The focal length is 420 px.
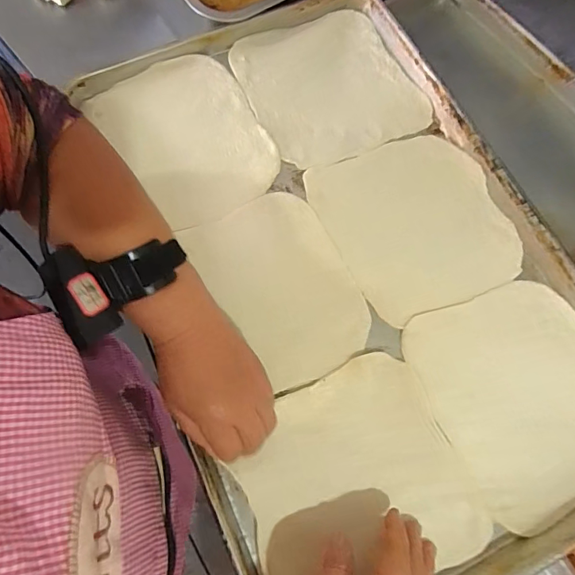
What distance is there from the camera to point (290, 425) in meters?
0.395

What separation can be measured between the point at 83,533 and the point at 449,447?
32.0 centimetres

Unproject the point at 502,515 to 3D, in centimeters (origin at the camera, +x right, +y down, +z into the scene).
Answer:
(18.1, 19.4, 40.8)

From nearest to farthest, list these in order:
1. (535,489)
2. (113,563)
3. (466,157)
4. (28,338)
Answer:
(28,338)
(113,563)
(535,489)
(466,157)

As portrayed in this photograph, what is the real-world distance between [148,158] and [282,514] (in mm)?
376

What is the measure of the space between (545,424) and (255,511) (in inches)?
11.07

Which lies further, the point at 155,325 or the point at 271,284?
the point at 271,284

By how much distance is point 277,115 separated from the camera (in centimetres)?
47.4

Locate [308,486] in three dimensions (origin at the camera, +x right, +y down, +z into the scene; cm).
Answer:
(1.4, 17.1, 38.7)

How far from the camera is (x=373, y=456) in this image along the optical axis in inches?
15.94

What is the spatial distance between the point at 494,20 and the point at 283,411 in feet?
1.890

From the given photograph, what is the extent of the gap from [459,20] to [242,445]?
0.599m

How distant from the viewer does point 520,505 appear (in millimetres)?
413

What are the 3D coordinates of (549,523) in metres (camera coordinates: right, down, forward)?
(0.219, 0.199, 0.410)

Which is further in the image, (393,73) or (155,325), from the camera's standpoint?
(393,73)

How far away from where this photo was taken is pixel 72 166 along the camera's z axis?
276 mm

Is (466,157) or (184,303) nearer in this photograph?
(184,303)

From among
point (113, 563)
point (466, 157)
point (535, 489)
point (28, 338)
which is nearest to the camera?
point (28, 338)

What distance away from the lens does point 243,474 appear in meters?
0.372

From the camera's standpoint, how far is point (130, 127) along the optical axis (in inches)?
17.93

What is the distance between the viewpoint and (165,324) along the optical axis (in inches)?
12.21

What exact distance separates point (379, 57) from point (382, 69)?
0.73 inches

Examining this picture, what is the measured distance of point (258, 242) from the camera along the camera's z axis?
43.2 centimetres
